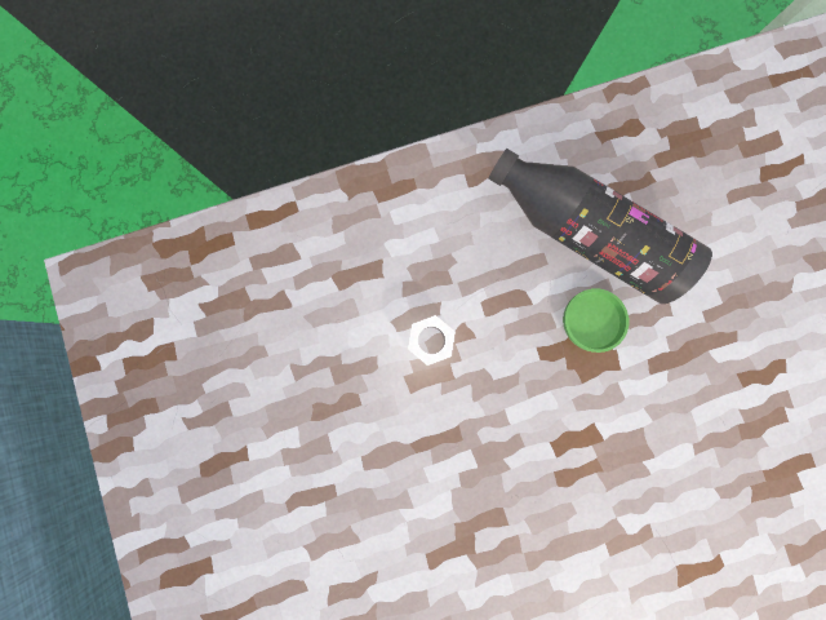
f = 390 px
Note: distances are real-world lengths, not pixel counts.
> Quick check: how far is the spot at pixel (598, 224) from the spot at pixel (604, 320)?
Approximately 97 mm.
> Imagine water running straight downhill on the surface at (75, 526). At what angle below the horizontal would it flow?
Approximately 90°.
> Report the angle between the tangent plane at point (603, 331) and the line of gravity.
Approximately 90°.
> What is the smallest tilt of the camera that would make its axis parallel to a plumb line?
Approximately 6°.
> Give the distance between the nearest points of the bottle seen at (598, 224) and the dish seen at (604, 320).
Approximately 14 mm.
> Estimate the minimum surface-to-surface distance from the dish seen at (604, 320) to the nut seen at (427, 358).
Approximately 103 mm.
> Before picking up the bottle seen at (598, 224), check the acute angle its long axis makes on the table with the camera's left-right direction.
Approximately 33°.
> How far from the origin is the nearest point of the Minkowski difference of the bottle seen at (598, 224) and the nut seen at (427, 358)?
Approximately 119 mm.
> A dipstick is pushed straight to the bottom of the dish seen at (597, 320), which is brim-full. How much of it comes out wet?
Approximately 9 mm.
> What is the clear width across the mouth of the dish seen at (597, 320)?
Approximately 53 mm.
